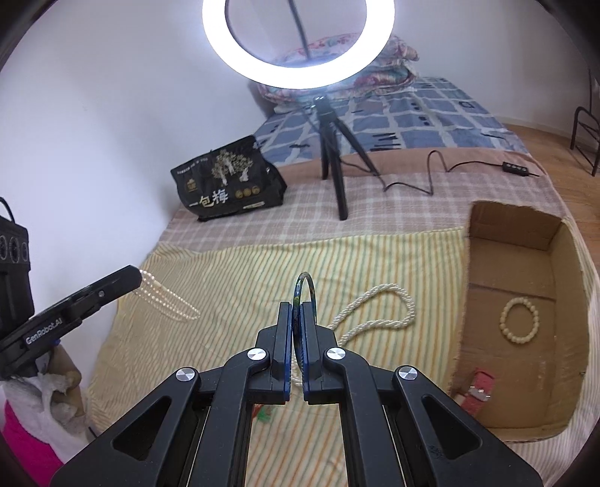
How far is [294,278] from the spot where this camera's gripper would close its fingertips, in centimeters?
19.7

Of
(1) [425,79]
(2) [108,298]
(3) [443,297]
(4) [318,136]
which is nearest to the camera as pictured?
(2) [108,298]

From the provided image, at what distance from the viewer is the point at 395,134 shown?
539 millimetres

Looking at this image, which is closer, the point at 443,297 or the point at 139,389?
the point at 443,297

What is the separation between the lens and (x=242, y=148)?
15.52 inches

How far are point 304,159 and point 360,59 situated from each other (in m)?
0.365

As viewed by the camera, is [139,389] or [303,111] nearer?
[139,389]

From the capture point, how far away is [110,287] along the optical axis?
0.130 metres

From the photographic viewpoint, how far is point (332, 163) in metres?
0.351

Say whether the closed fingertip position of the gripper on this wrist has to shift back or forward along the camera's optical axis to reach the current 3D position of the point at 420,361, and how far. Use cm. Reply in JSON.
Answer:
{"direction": "forward", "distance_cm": 6.7}

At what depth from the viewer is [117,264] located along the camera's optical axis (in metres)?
0.447

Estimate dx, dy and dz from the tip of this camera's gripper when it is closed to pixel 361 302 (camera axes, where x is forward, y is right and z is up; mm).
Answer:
(139, 80, -29)

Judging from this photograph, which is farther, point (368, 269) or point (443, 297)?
point (368, 269)

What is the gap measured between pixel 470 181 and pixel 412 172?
0.387 feet

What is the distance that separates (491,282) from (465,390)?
134 mm

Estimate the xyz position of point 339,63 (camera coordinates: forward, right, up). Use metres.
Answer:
(0.229, 0.059, 0.245)

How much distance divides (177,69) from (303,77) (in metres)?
0.616

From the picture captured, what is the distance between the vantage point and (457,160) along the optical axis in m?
0.367

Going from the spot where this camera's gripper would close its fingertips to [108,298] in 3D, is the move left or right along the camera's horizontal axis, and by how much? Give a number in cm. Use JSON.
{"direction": "left", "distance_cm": 14.1}

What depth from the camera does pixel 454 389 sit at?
0.520ft

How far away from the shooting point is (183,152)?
2.061 feet

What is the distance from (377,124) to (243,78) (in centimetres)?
70.4

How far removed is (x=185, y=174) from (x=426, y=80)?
1.330 m

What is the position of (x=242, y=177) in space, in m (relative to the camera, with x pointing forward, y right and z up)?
(0.434, -0.104, 0.142)

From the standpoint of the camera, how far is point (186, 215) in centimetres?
58.0

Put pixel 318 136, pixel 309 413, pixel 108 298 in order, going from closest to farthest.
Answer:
pixel 108 298
pixel 309 413
pixel 318 136

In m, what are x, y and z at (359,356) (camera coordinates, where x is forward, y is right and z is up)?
(0.074, 0.023, -0.039)
